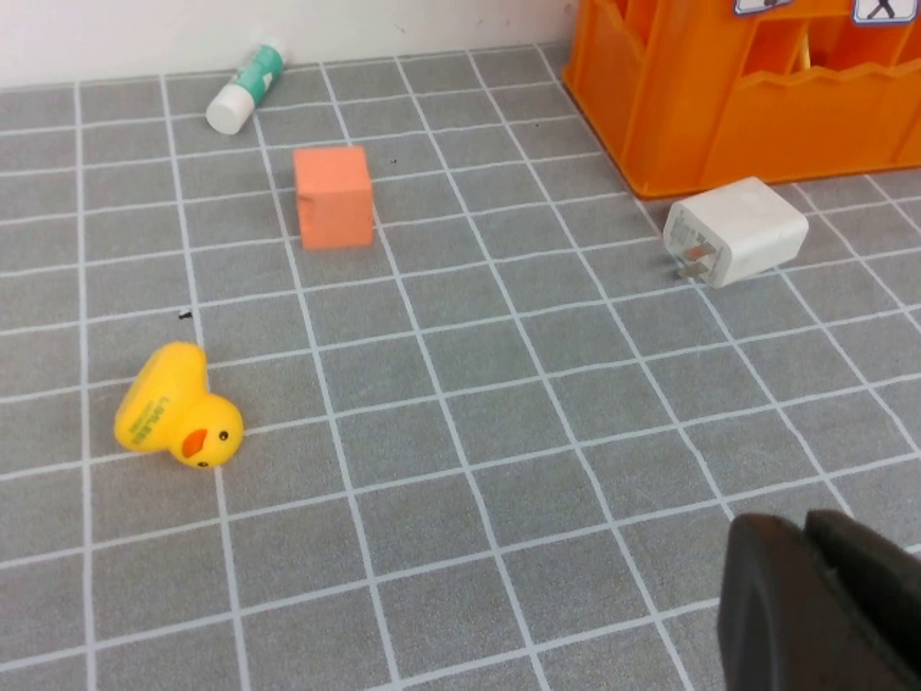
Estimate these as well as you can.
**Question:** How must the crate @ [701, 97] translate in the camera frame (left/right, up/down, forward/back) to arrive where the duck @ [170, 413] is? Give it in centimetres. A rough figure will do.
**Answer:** 23 centimetres left; 15 centimetres down; 12 centimetres back

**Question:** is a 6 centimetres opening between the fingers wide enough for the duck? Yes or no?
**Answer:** yes

